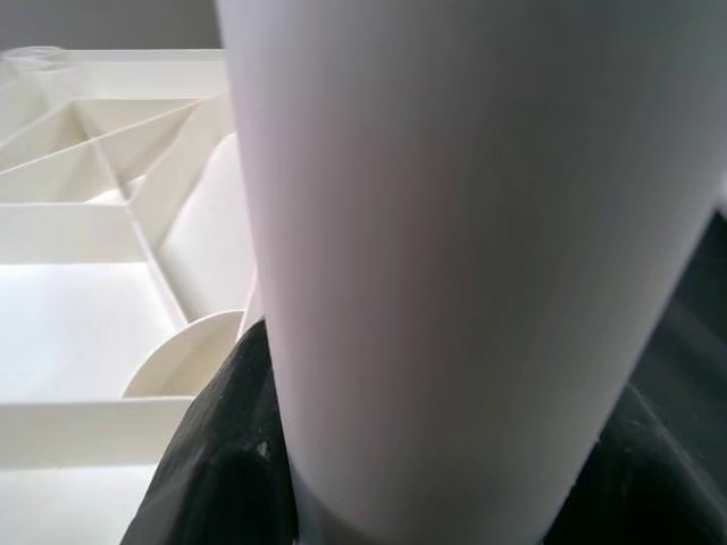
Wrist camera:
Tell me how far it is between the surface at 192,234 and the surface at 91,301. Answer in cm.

~6.6 cm

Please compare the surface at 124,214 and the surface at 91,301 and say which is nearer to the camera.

the surface at 91,301

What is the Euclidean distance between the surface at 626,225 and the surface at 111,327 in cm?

~21.1 cm

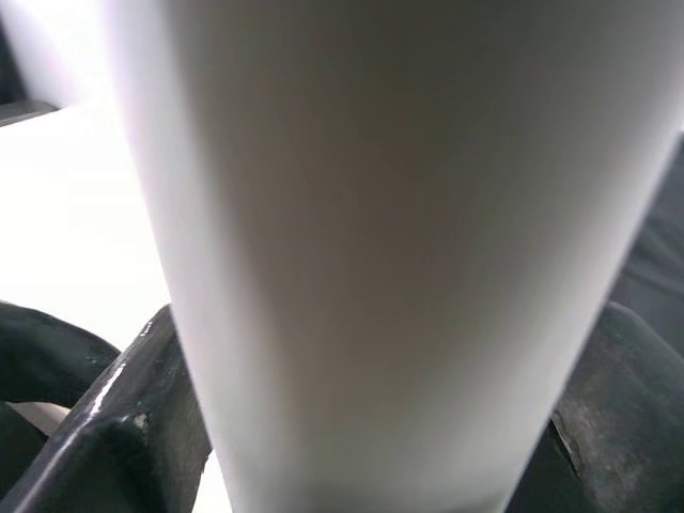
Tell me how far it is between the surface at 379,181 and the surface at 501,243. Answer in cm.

~1.5 cm

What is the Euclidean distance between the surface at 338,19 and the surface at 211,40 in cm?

~1.2 cm

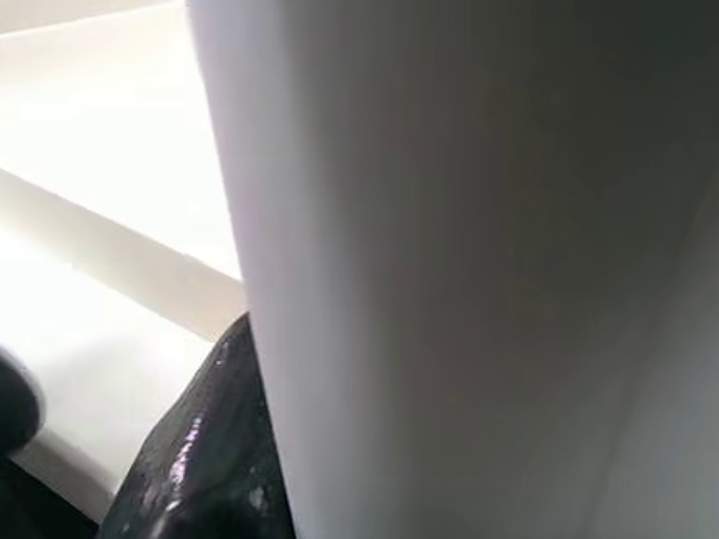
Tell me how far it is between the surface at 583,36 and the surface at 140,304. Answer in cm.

~14.3 cm

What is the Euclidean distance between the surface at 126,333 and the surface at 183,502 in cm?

~10.6 cm

